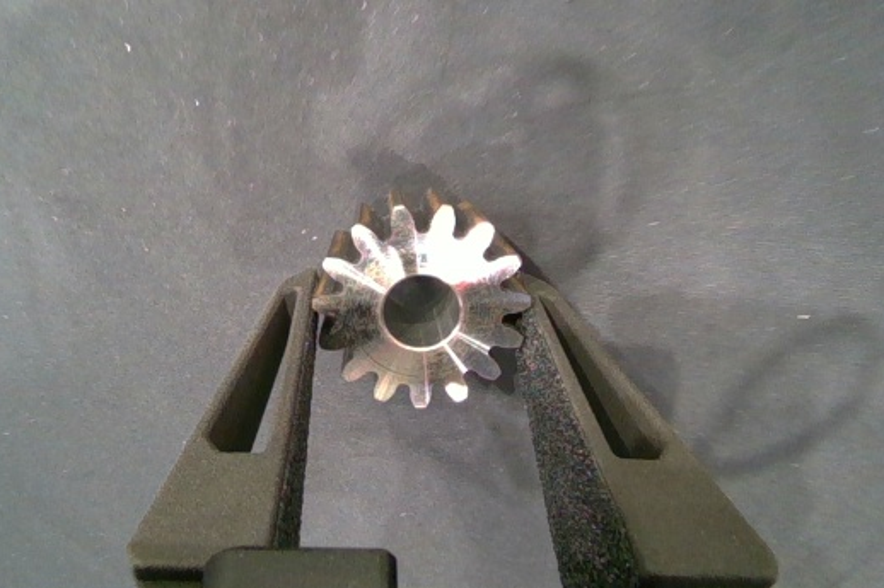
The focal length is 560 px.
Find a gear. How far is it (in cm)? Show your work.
Pixel: (453, 326)
Edge pixels: (363, 223), (469, 369)
Apparent size = √((469 − 363)² + (369 − 223)²) = 180 px
Real size ≈ 3.7 cm
Distance from the camera = focal length × real size / apparent size = 560 × 3.7 / 180 = 11.5 cm
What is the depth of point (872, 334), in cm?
13.9
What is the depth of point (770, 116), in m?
0.129
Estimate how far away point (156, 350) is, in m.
0.159
